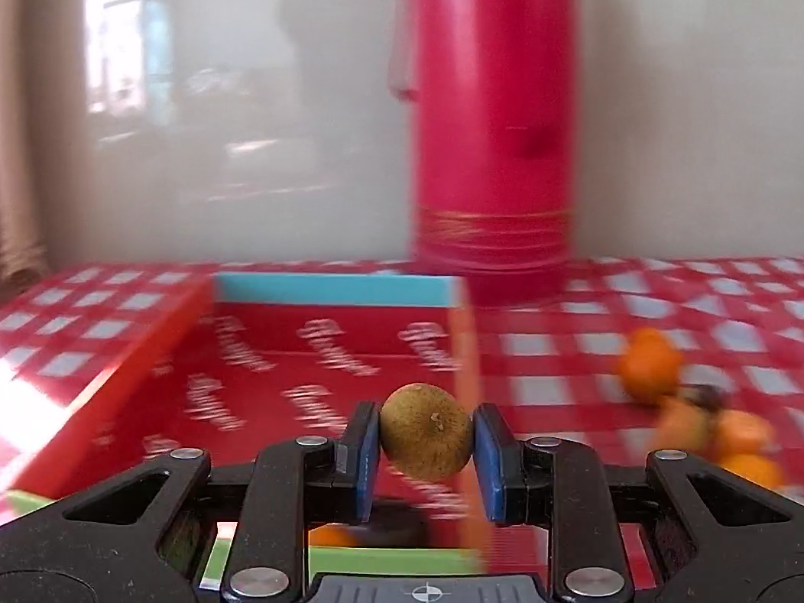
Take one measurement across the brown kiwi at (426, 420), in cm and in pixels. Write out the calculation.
Real size ≈ 2.3 cm
Endpoints: (426, 384), (426, 481)
Size in pixels = 481 - 384 = 97 px
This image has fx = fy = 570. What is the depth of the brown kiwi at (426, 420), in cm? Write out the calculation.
Distance = focal length · real size / size in pixels = 570 · 2.3 / 97 = 13.5 cm
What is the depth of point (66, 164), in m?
0.596
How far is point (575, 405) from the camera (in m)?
0.331
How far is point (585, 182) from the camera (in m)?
0.596
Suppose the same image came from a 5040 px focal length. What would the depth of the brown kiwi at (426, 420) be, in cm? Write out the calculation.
Distance = focal length · real size / size in pixels = 5040 · 2.3 / 97 = 119.5 cm
